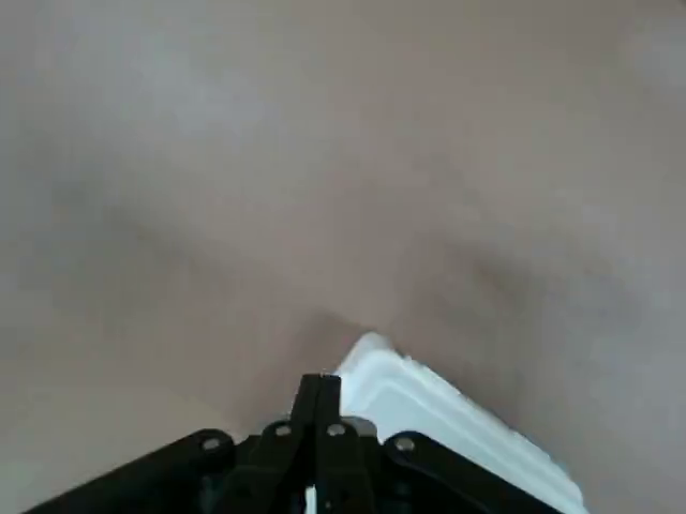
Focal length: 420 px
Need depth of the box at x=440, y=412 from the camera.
Close to 31.3 centimeters.

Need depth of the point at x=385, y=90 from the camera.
Close to 42.9 centimeters.

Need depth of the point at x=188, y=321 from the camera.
Close to 44.4 centimeters.

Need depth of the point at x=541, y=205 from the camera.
Close to 43.7 centimeters.

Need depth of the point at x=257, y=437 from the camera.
Close to 10.8 centimeters.

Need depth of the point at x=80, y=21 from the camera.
Close to 42.4 centimeters.

